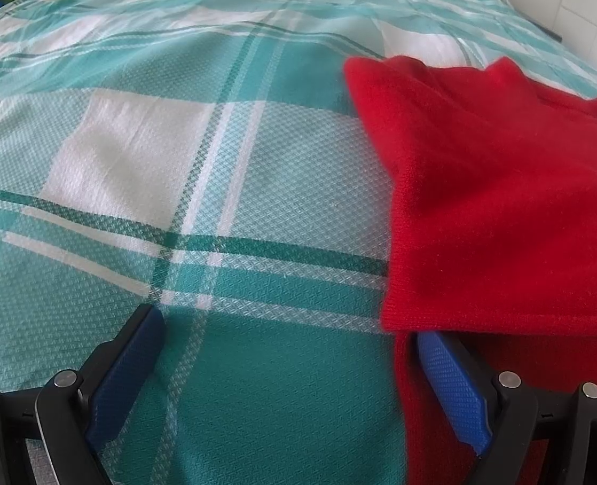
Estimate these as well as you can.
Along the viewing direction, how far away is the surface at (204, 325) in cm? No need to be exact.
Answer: Roughly 10 centimeters.
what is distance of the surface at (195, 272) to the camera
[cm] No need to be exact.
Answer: Somewhere near 11 centimeters.
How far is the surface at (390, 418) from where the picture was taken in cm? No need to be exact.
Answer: Estimated at 8 centimeters.
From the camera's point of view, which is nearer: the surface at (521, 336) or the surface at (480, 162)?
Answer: the surface at (521, 336)
